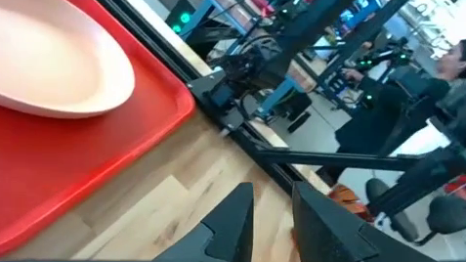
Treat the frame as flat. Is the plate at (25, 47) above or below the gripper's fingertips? The plate at (25, 47) appears above the gripper's fingertips in the frame.
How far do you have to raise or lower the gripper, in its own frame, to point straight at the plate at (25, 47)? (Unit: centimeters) Shift 3.3cm up.
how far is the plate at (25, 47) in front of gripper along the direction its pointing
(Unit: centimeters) That'd be 31.6cm.
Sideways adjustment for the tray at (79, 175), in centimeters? That's 18.9cm left.
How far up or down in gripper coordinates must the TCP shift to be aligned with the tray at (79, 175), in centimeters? Shift 9.2cm down.
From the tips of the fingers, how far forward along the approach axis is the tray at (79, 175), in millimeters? Estimated 205mm.
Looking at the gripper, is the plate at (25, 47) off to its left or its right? Left, judging by the image.
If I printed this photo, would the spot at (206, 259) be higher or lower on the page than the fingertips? In the photo, the spot at (206, 259) appears lower than the fingertips.
